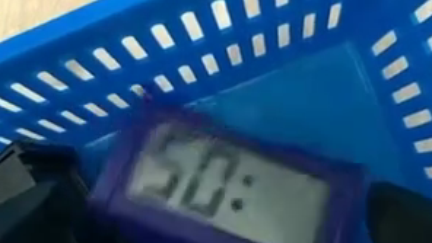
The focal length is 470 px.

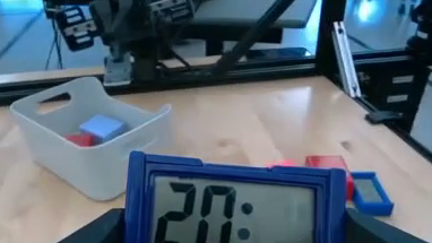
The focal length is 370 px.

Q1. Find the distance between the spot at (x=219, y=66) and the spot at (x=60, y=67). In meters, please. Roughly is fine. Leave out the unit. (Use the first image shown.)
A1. 0.05

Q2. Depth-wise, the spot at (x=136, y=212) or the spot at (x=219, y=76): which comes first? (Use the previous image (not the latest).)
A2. spot at (x=136, y=212)

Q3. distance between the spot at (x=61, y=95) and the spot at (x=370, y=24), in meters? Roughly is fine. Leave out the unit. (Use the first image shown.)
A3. 0.08

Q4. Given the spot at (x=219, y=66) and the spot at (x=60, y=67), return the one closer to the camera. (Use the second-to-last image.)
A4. spot at (x=60, y=67)

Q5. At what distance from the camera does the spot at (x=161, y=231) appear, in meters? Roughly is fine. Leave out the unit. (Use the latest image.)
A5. 0.09

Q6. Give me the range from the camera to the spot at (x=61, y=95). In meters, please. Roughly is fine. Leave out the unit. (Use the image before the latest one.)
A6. 0.12

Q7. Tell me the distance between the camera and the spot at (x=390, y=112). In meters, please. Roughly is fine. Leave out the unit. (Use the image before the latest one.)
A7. 0.14

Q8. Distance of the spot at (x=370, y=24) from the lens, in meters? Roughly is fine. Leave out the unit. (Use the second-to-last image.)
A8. 0.13

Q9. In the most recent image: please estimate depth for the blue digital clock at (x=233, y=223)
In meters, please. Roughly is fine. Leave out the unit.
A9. 0.10

